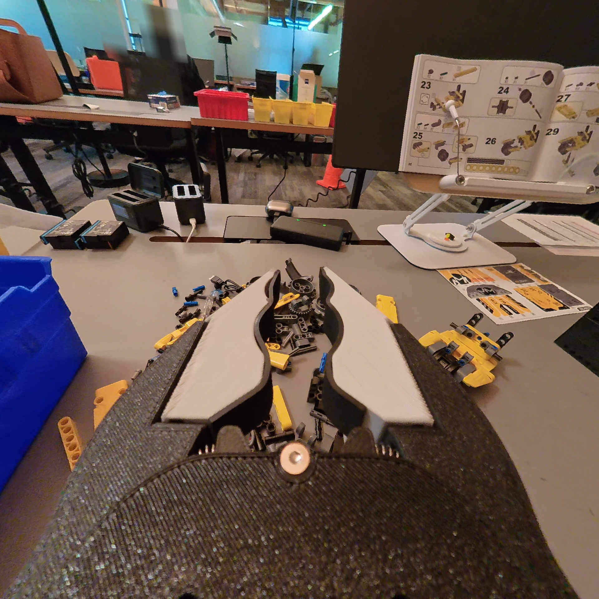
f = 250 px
Question: does pixel (252, 41) exceed 90 inches in distance from the camera
Reply YES or NO.
Answer: YES

Question: Does pixel (496, 294) lie beyond 7.9 inches of the camera? Reply YES or NO.
Answer: YES

Question: Need depth of pixel (237, 124) from the camera. No need to be exact. Spell it out.
Answer: fifty-three inches

Question: For this image, is the camera closer to pixel (382, 81) or not, when compared with pixel (61, 29)? Reply YES or NO.
Answer: YES

Question: From this vantage point, how far off is pixel (16, 340)? No need to be exact. Spell it out.
Answer: six inches

Question: How long would a straight line from pixel (382, 81) to pixel (252, 41) be? No need to be exact. Spell it out.
Answer: two hundred twenty-five inches

Question: is the camera less than 5 inches away from pixel (106, 351)
Reply YES or NO.
Answer: NO

